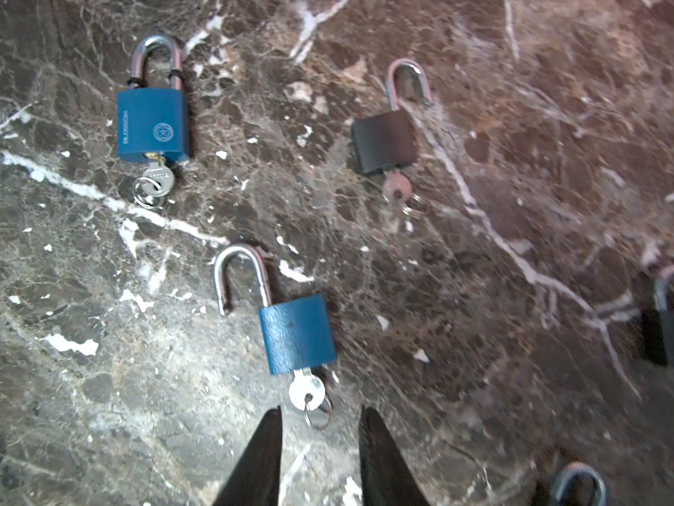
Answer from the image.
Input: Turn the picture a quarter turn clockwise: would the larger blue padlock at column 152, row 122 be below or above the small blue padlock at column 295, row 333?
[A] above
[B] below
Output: A
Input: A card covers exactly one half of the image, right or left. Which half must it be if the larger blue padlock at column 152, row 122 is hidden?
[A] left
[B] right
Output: A
